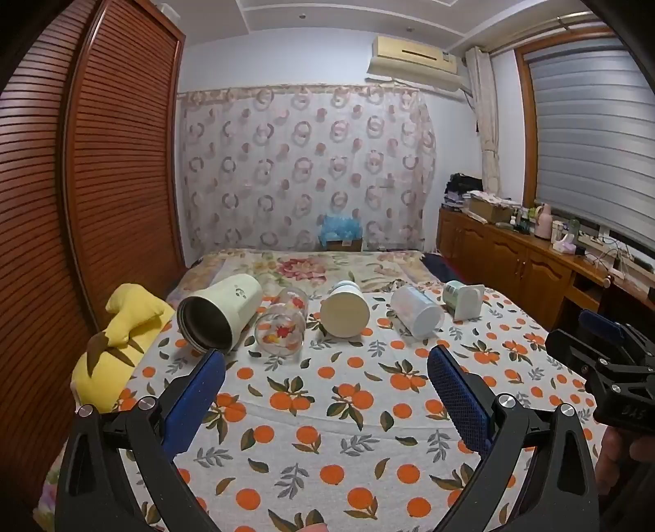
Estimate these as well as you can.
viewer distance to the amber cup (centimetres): Can't see any amber cup.
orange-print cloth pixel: (328, 409)
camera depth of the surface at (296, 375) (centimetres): 28.9
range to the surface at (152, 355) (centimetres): 29.1
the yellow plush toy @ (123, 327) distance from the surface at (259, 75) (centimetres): 226.2
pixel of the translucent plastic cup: (418, 313)
